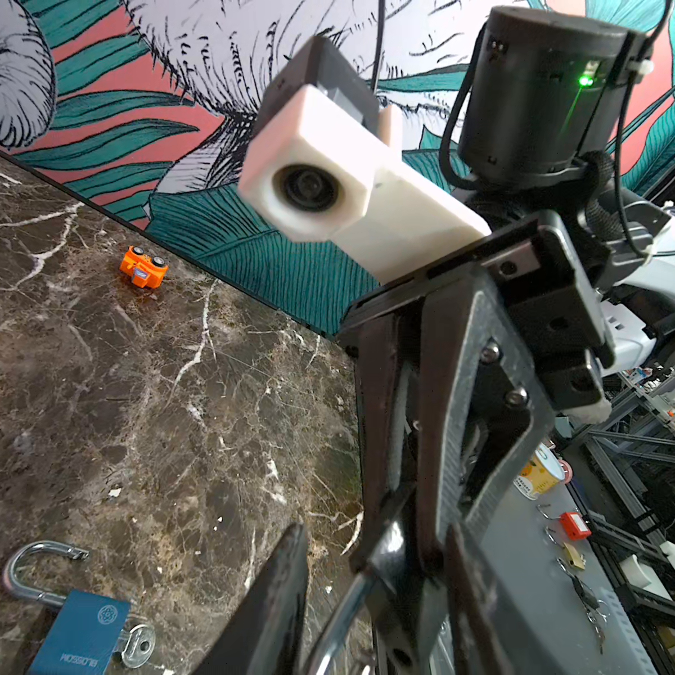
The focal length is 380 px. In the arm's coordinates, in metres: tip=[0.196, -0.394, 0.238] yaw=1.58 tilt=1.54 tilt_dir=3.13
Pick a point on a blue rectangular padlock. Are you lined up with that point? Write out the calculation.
Blue rectangular padlock: at (81, 638)
Going straight down, the gripper lands at: (369, 544)
Error right in the image ≈ -0.046 m
Error up in the image ≈ 0.048 m, after correcting for the viewing angle (in raw pixels, the point is below the landing spot)
Image right, in the arm's axes = (cos(yaw), sin(yaw)) = (cos(1.58), sin(1.58)) = (-0.009, 1.000)
Image up, in the arm's axes = (-sin(yaw), cos(yaw)) = (-1.000, -0.009)
Move = error right × image right + error up × image up = -0.046 × (-0.009, 1.000) + 0.048 × (-1.000, -0.009) = (-0.048, -0.046) m
Goal = tip + move = (0.196, -0.394) + (-0.048, -0.046) = (0.148, -0.440) m
Length of the move = √((-0.048)² + (-0.046)²) = 0.066 m
Lined up (within 0.02 m)? 0.066 ≥ 0.02, so no
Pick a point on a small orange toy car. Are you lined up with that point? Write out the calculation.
Small orange toy car: at (145, 268)
Going straight down, the gripper lands at: (369, 544)
Error right in the image ≈ -0.171 m
Error up in the image ≈ 0.346 m
Image right, in the arm's axes = (cos(yaw), sin(yaw)) = (cos(1.58), sin(1.58)) = (-0.009, 1.000)
Image up, in the arm's axes = (-sin(yaw), cos(yaw)) = (-1.000, -0.009)
Move = error right × image right + error up × image up = -0.171 × (-0.009, 1.000) + 0.346 × (-1.000, -0.009) = (-0.344, -0.174) m
Goal = tip + move = (0.196, -0.394) + (-0.344, -0.174) = (-0.148, -0.568) m
Length of the move = √((-0.344)² + (-0.174)²) = 0.386 m
Lined up (within 0.02 m)? 0.386 ≥ 0.02, so no
